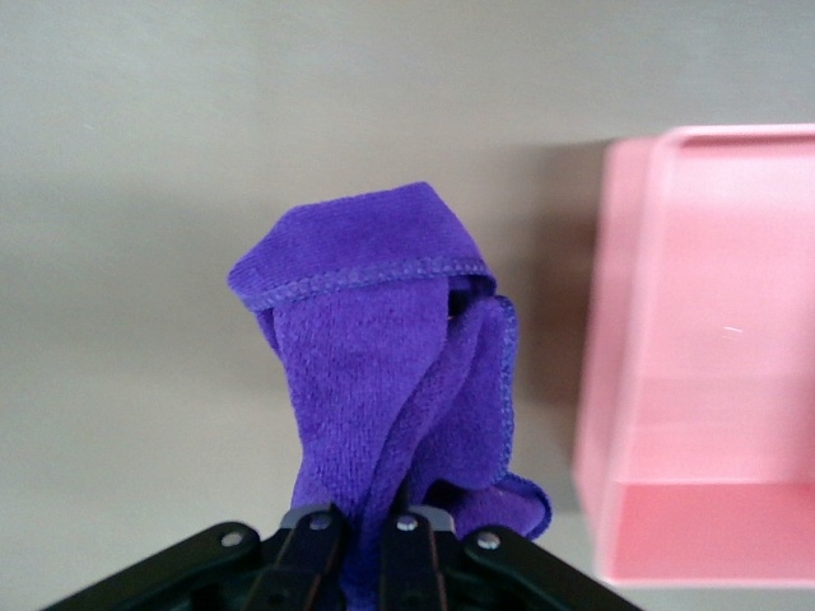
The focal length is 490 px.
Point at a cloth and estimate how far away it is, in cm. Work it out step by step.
Pixel: (369, 289)
Endpoints: (296, 419), (513, 356)
Apparent span = sqrt((513 - 296)^2 + (419 - 356)^2) = 226 px
True span ≈ 7.5 cm
Depth = focal length * true span / apparent span = 490 * 7.5 / 226 = 16.3 cm
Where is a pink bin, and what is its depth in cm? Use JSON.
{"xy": [694, 461], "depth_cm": 43.7}
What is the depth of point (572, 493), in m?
0.458
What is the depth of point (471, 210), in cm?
36.7
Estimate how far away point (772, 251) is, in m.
0.369
